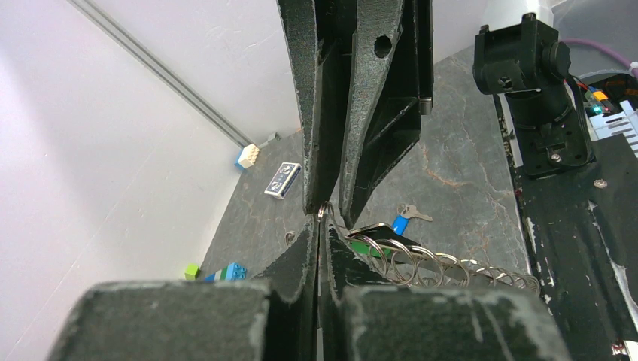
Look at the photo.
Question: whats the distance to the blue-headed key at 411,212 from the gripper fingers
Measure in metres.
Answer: approx. 0.361 m

